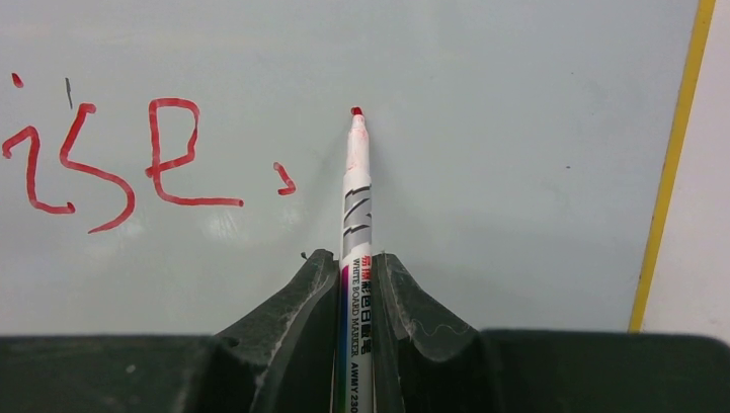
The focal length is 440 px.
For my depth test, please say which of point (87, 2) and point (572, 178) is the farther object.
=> point (572, 178)
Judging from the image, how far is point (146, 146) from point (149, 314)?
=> 0.080 m
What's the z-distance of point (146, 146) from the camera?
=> 0.169 m
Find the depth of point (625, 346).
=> 0.032 m
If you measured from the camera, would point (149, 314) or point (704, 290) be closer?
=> point (149, 314)
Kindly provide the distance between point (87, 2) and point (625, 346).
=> 0.181 m
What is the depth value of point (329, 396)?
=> 0.107 m
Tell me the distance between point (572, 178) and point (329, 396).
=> 0.141 m
